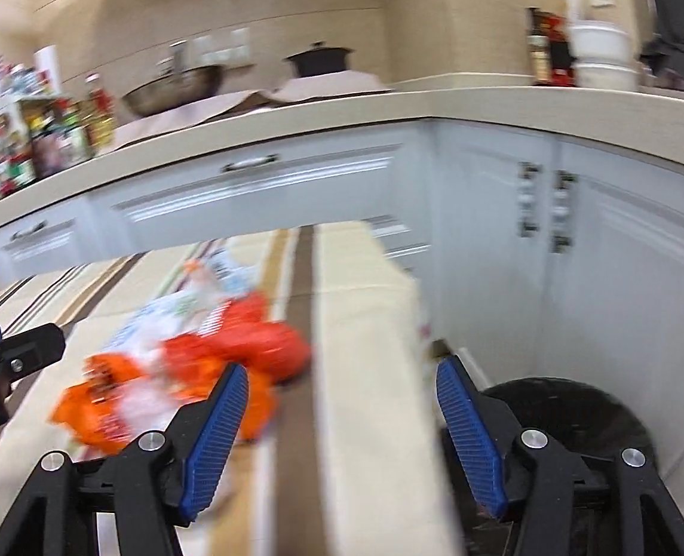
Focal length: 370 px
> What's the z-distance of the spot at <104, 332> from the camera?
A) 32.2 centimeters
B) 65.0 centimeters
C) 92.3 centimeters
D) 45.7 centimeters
A) 32.2 centimeters
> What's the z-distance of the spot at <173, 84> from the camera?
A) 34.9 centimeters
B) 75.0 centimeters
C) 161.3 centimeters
B) 75.0 centimeters
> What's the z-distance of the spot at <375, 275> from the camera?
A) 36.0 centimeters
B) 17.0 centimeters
A) 36.0 centimeters
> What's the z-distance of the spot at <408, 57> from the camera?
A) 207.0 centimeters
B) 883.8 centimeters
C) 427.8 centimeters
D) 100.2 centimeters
D) 100.2 centimeters
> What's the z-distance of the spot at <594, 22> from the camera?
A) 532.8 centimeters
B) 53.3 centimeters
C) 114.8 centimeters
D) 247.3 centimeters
B) 53.3 centimeters
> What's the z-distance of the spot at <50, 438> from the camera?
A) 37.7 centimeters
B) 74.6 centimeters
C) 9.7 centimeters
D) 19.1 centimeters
D) 19.1 centimeters
